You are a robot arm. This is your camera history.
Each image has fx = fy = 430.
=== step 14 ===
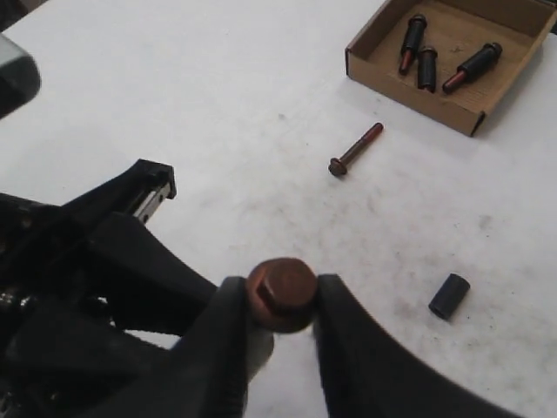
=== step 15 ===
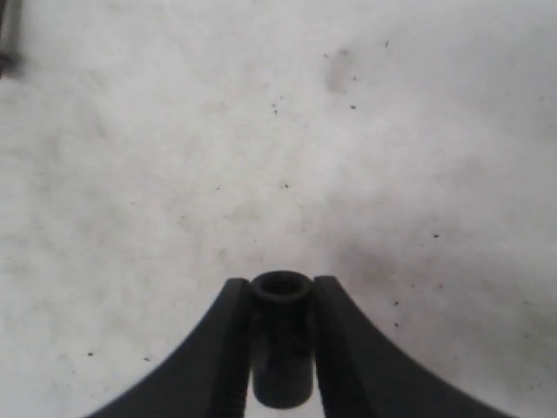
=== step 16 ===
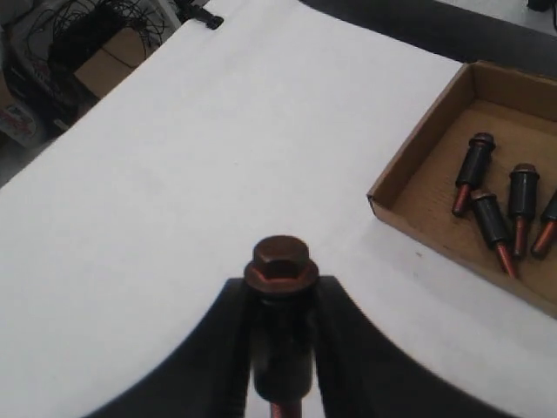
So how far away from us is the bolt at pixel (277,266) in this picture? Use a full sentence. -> Looking through the camera, the bolt at pixel (277,266) is about 0.107 metres away.
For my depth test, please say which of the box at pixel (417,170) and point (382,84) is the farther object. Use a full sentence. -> Between the box at pixel (417,170) and point (382,84), the object deeper in the scene is point (382,84).
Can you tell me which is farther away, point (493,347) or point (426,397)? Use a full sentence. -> Ranking point (493,347) and point (426,397) by depth, the farther comes out as point (493,347).
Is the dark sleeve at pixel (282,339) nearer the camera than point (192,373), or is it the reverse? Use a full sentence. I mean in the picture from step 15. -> Weighing the dark sleeve at pixel (282,339) against point (192,373) for camera distance, the nearer is point (192,373).
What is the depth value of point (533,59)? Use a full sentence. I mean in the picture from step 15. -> Point (533,59) lies at roughly 0.126 metres from the camera.
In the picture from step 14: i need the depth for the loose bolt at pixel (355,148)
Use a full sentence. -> From where the picture was taken, the loose bolt at pixel (355,148) is about 0.419 metres away.
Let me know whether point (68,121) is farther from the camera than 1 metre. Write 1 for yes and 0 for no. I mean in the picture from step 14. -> 0
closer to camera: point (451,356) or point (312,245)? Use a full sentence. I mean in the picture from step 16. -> When point (451,356) and point (312,245) are compared by distance to the camera, the closer is point (451,356).
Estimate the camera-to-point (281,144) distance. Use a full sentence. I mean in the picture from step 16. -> Measured from the camera, point (281,144) is 0.451 metres away.
